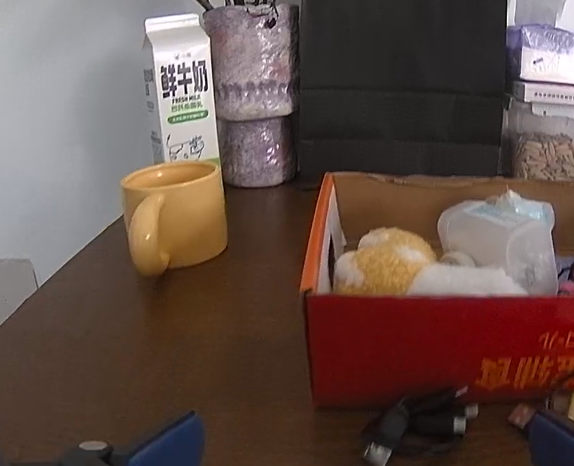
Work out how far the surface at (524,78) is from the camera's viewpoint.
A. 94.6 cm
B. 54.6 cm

B

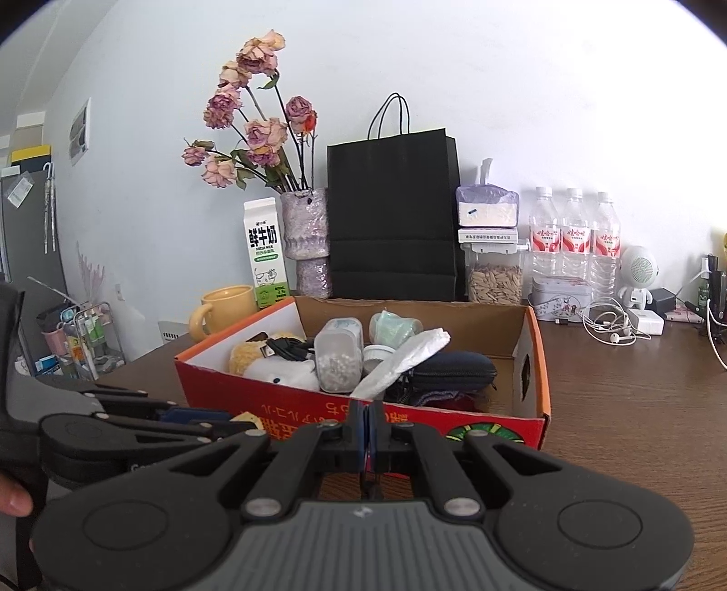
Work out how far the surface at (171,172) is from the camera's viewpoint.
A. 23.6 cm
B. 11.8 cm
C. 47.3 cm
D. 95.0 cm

D

